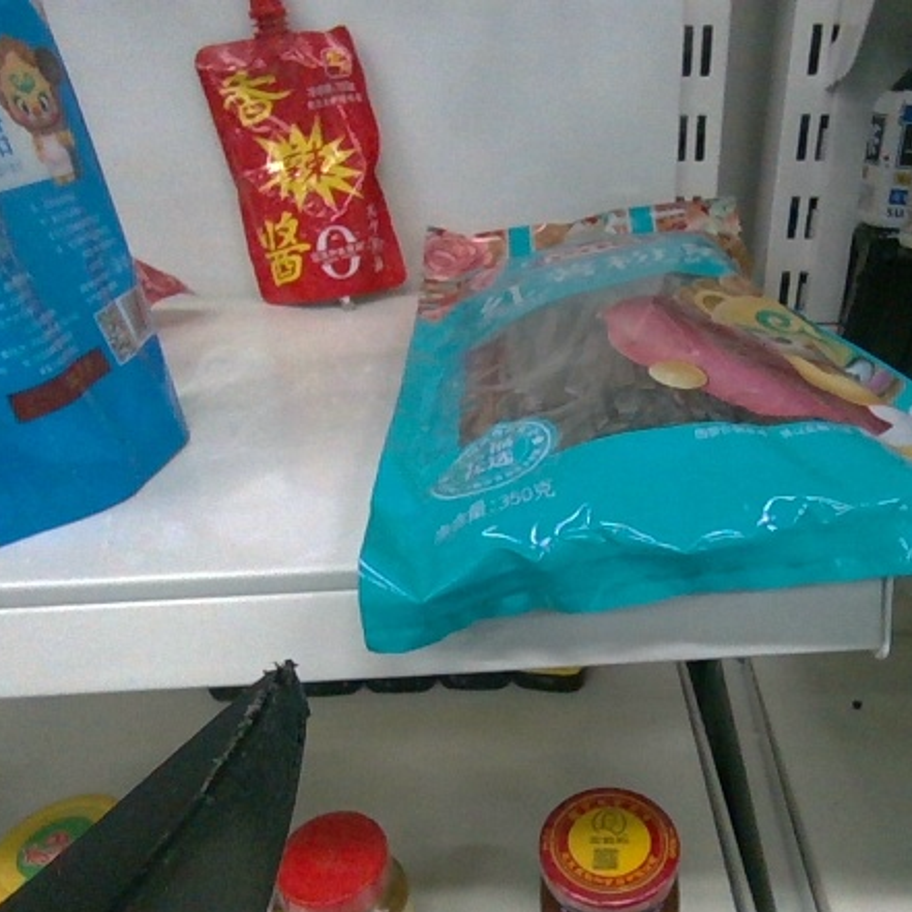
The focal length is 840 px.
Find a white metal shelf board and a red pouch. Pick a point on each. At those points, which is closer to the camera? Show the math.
White metal shelf board: pixel (458, 774), depth ≈ 58.7 cm
Red pouch: pixel (288, 94), depth ≈ 48.2 cm
Compare the depths: 48.2 < 58.7
Answer: red pouch
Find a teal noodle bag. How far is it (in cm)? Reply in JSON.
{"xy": [623, 433], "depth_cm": 25.6}
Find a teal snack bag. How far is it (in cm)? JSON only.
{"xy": [13, 288], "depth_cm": 25.8}
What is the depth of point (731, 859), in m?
0.530
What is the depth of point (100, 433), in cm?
29.1
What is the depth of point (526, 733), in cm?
62.3
